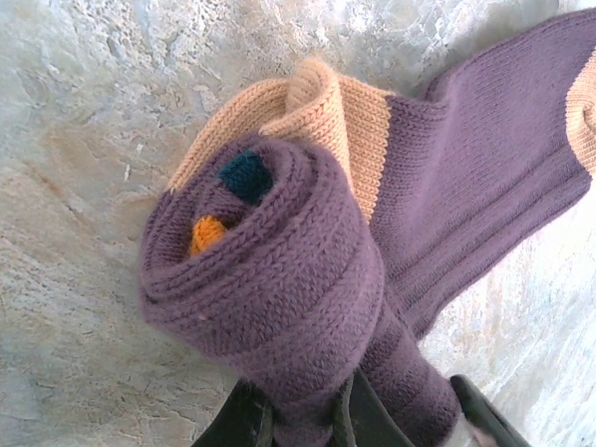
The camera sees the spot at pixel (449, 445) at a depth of 201 millimeters.
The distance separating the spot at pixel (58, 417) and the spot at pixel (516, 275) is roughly 196 millimeters.
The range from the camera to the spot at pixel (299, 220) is 69 millimeters.
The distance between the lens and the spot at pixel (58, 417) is 83 millimeters.
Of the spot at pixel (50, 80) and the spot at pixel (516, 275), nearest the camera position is the spot at pixel (50, 80).
